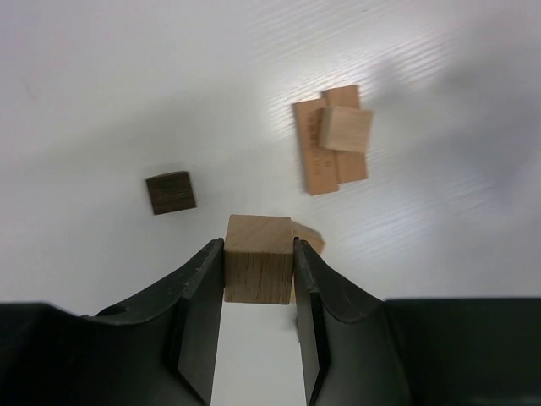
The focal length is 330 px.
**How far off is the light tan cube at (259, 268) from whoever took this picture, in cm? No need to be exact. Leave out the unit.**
13

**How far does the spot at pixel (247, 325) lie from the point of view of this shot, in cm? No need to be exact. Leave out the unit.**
31

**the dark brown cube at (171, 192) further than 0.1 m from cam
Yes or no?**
yes

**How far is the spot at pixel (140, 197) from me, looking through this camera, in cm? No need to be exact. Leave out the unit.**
28

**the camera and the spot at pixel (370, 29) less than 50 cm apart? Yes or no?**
yes

